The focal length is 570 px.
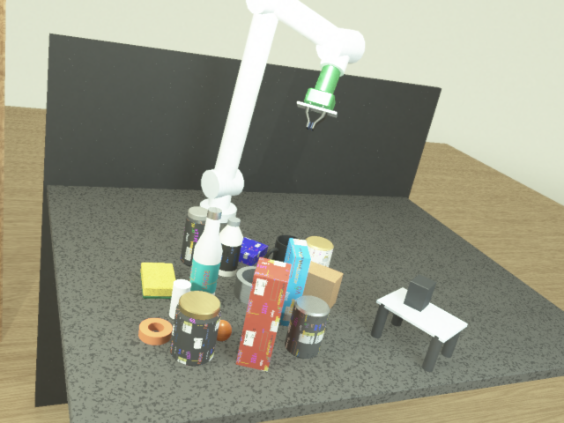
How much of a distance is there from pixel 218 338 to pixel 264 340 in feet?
0.385

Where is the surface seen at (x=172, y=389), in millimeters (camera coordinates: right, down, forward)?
(-195, 315, 1013)

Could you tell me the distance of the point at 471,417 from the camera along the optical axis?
2.432 m

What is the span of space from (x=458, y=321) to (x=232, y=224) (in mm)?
562

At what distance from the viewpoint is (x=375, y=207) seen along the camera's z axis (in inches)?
81.81

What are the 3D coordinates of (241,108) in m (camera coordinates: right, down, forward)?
(-0.111, -0.279, 1.553)

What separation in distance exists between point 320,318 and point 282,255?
29.8cm

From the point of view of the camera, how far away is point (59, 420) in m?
1.980

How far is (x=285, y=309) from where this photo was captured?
1.246 m

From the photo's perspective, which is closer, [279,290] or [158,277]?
[279,290]

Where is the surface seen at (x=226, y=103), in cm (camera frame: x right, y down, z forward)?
(-17.6, -34.0, 180.1)

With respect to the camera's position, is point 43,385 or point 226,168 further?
point 43,385

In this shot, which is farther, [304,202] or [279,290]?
[304,202]

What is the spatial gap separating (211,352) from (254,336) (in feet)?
0.287

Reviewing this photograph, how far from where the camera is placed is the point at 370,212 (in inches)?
79.43

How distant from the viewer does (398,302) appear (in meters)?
1.277

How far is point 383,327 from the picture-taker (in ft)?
4.218

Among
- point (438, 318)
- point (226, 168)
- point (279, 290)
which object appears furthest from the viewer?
point (226, 168)

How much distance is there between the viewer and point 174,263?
1.419 meters

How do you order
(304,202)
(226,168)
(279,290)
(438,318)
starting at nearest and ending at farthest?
(279,290) < (438,318) < (226,168) < (304,202)

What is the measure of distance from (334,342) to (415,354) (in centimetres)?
18.4

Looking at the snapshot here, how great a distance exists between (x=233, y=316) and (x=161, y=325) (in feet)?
0.564

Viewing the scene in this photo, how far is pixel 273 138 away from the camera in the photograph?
1.919 m
